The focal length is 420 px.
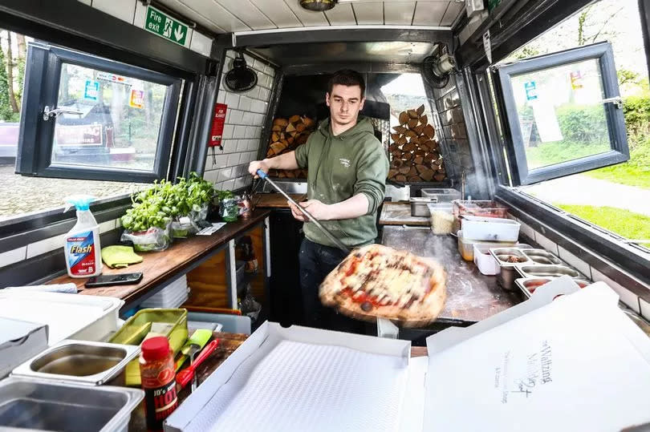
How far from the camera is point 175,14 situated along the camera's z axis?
2990 mm

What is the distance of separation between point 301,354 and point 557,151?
7.69ft

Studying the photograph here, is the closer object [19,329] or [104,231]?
[19,329]

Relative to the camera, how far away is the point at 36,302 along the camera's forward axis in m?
1.37

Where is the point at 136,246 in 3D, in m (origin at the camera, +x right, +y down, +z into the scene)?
(-1.21, 0.20, 2.68)

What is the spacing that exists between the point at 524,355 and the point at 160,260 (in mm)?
2201

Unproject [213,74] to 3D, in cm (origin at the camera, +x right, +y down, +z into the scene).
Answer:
(-95, -122, 358)

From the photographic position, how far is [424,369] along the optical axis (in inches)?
39.9

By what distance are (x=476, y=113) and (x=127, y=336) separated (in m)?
3.18

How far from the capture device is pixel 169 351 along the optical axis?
36.7 inches

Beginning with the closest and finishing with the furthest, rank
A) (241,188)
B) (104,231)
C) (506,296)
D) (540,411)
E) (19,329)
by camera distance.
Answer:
(540,411), (19,329), (506,296), (104,231), (241,188)

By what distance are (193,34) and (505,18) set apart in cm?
226

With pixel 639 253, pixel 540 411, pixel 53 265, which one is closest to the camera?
pixel 540 411

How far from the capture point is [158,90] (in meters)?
3.30

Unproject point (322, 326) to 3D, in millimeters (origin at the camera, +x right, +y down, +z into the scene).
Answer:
(-15, 849, 3201)

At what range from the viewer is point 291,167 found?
3.56 m

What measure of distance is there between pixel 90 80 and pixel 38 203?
815mm

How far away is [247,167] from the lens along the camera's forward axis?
190 inches

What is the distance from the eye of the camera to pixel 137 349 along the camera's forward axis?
102 cm

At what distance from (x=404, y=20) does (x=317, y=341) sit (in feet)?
9.71

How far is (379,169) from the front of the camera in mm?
2752

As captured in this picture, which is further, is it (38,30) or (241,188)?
(241,188)

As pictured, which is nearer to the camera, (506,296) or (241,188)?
(506,296)
